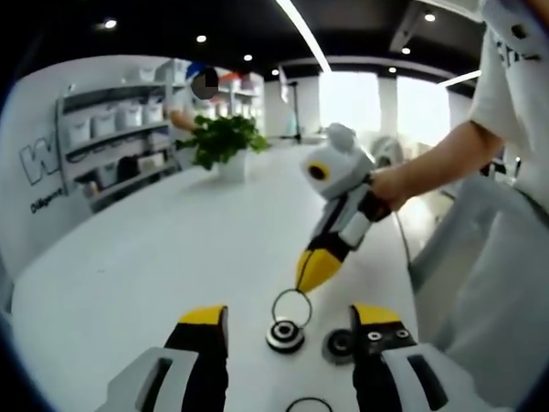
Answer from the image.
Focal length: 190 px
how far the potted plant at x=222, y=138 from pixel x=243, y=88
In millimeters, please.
The distance is about 3763 mm.

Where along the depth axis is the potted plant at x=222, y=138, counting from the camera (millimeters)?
That's 708 mm.

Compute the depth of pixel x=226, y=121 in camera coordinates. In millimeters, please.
The camera is 726 mm from pixel x=226, y=121.

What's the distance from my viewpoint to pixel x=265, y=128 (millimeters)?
It's about 5150 mm away.

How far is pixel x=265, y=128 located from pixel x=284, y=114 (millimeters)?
Around 663 mm.

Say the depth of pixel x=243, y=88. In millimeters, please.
Approximately 3644 mm.

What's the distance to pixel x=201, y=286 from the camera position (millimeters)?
It's 273 mm away.

